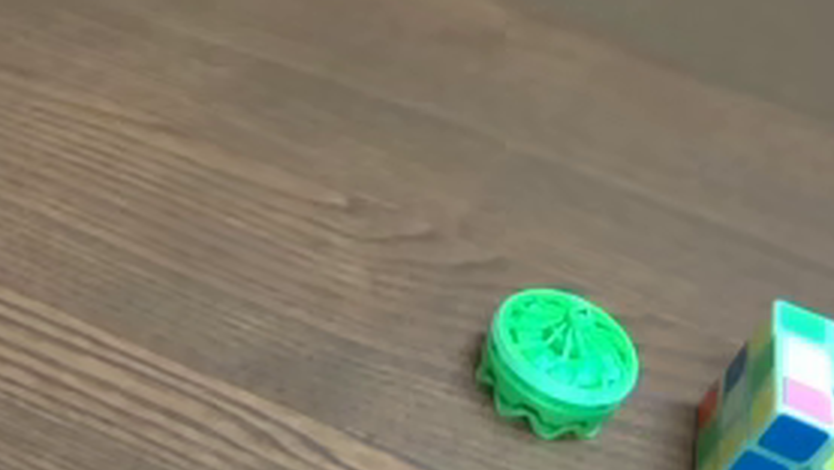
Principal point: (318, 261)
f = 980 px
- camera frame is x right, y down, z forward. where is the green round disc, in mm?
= (81, 34, 329)
